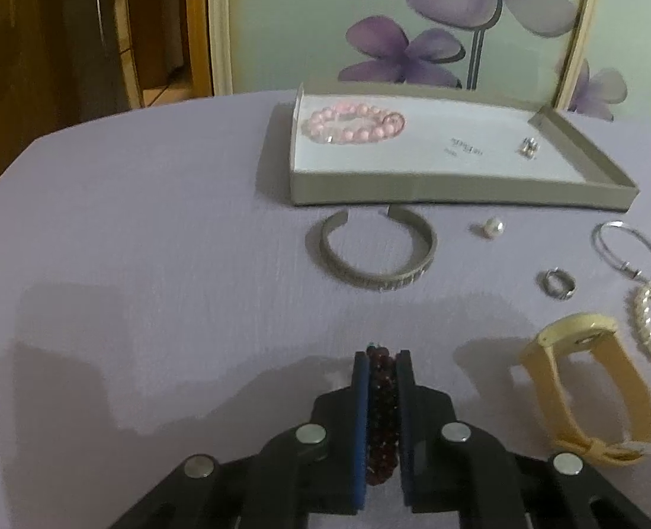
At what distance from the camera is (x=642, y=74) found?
66.0 centimetres

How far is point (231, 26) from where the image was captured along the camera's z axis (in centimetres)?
60.2

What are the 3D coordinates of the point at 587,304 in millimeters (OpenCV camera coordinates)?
(156, 23, 175)

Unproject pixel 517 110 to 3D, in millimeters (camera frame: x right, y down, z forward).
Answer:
(222, -188, 362)

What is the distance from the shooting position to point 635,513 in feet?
0.114

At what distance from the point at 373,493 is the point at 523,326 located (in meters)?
0.115

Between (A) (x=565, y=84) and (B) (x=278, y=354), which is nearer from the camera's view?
(B) (x=278, y=354)

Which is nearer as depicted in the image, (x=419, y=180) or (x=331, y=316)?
(x=331, y=316)

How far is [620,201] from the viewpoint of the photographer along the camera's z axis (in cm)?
23.3

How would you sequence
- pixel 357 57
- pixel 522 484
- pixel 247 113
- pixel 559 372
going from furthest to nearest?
pixel 357 57
pixel 247 113
pixel 559 372
pixel 522 484

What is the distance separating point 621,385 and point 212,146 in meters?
0.345

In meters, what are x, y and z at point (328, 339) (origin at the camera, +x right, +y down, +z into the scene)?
(0.001, 0.035, 0.168)

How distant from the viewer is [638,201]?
0.859 feet

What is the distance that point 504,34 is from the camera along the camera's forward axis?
620 mm

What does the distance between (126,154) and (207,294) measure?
22.1 cm

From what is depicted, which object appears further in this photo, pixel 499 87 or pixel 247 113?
pixel 499 87

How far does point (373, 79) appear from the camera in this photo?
71.2 cm

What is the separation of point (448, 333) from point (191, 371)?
0.124 meters

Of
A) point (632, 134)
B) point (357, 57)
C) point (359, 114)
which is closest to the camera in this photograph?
point (359, 114)

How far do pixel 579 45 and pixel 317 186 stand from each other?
0.860m

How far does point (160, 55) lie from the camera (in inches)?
105.27

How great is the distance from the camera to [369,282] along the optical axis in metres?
0.190

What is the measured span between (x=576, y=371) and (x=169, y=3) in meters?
3.745
